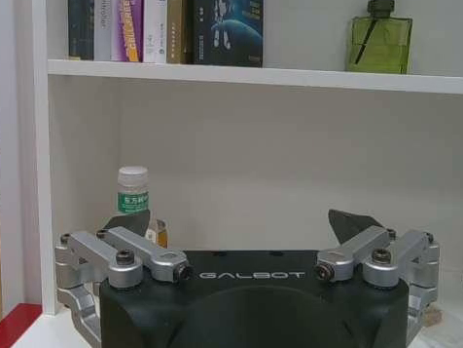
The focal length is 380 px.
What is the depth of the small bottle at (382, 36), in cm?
57.0
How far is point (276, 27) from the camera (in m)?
0.630
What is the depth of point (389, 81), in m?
0.365
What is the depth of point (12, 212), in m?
0.745
